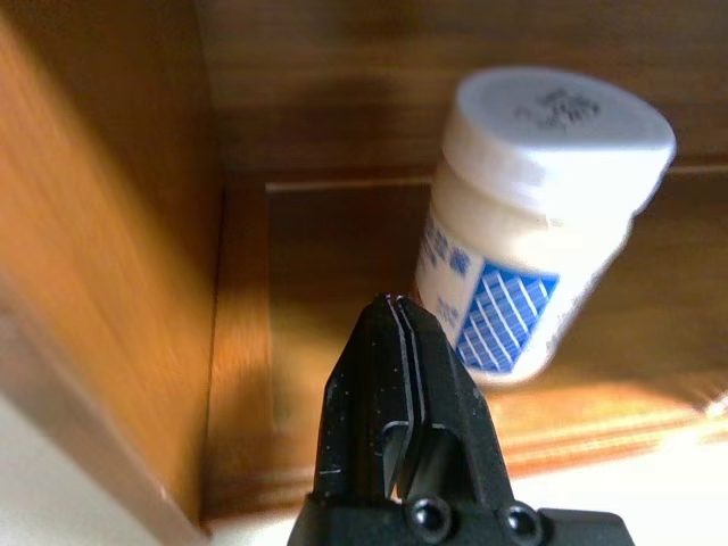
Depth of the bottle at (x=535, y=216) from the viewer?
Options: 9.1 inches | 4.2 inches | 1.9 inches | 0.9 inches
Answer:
4.2 inches
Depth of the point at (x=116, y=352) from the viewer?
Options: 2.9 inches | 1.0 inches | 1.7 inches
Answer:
2.9 inches
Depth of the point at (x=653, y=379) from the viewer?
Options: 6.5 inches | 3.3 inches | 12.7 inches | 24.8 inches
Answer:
6.5 inches
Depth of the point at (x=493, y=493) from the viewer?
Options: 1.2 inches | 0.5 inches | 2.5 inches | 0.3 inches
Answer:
2.5 inches
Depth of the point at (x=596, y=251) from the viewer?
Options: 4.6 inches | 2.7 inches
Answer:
4.6 inches
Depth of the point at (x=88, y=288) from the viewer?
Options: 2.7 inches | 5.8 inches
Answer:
2.7 inches
